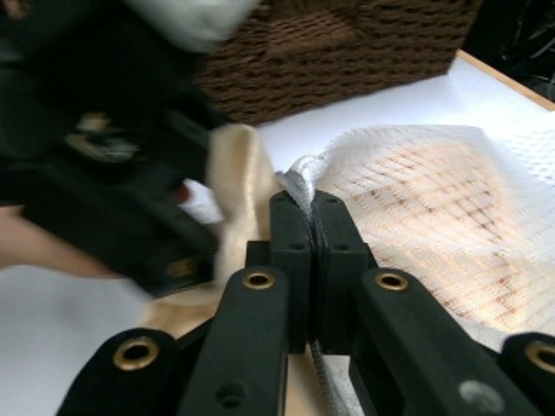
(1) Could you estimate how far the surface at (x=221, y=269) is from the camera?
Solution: Looking through the camera, the surface at (x=221, y=269) is about 116 mm away.
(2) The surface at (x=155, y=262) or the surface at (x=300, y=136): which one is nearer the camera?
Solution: Between the surface at (x=155, y=262) and the surface at (x=300, y=136), the one that comes first in depth is the surface at (x=155, y=262).
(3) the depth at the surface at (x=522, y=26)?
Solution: Seen from the camera, the surface at (x=522, y=26) lies at a depth of 1440 mm.
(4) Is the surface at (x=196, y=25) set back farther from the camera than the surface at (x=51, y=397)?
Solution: No.
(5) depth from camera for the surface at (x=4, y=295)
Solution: The distance between the lens and the surface at (x=4, y=295) is 220 mm.
